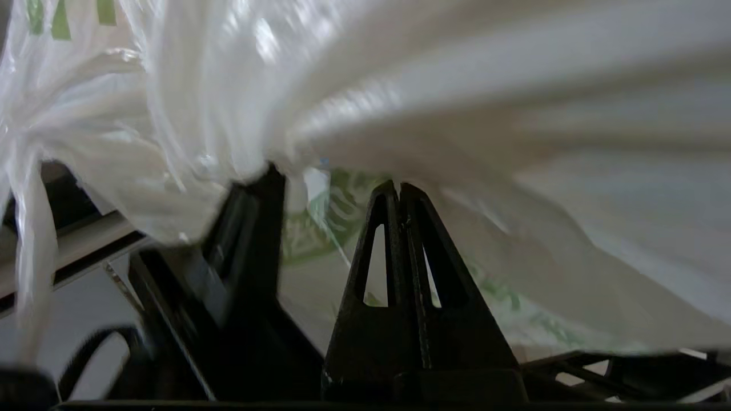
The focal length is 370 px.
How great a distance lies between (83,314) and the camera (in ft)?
2.313

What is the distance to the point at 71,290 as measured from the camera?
0.698m

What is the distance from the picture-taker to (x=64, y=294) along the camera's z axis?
693 mm
